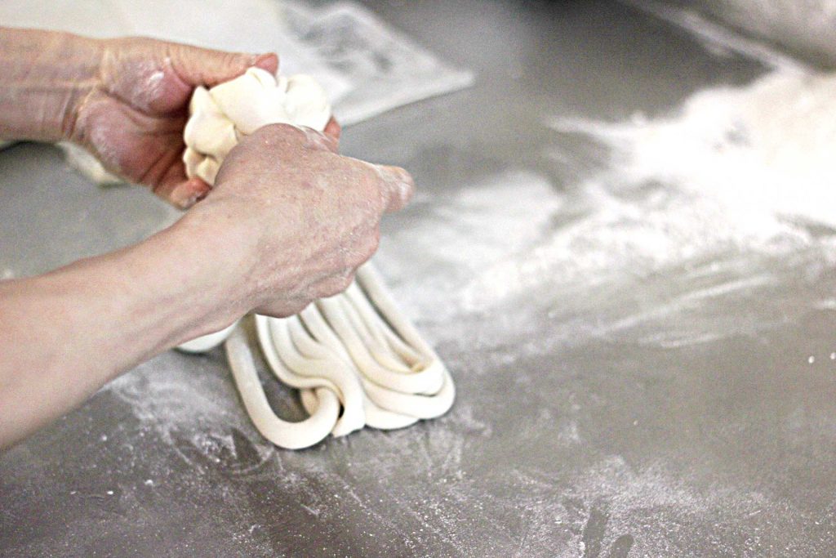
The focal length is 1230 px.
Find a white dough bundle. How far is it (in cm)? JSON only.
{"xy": [334, 329], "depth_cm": 68.8}
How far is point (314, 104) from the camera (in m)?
0.666
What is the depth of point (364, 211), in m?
0.589
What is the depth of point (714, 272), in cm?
74.9
